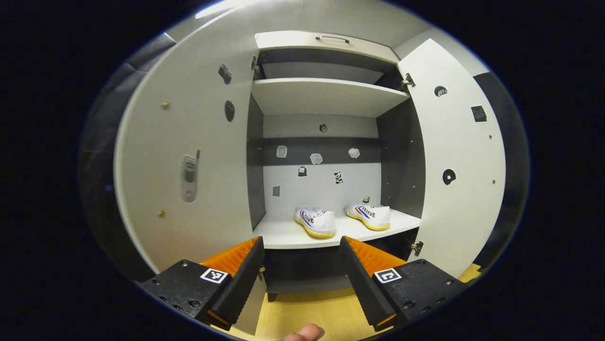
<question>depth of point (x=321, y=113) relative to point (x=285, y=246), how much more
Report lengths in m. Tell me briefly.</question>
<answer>Along the optical axis, point (x=321, y=113) is offset behind point (x=285, y=246) by 0.260 m.</answer>
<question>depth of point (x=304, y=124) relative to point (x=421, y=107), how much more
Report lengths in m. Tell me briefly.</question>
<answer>Along the optical axis, point (x=304, y=124) is offset behind point (x=421, y=107) by 0.267 m.</answer>
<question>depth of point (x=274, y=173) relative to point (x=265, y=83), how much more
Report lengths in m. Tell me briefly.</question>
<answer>Along the optical axis, point (x=274, y=173) is offset behind point (x=265, y=83) by 0.231 m.</answer>
